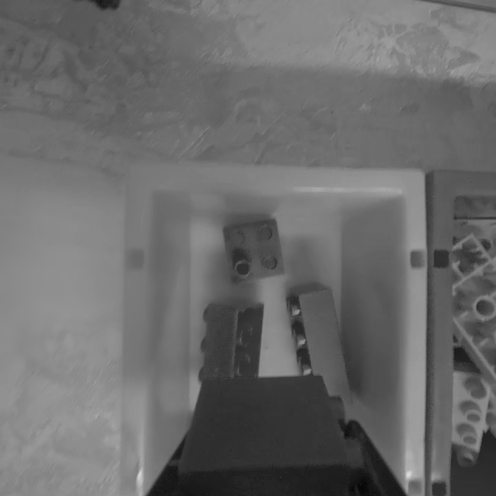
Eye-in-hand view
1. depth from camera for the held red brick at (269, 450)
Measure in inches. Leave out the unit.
2.8
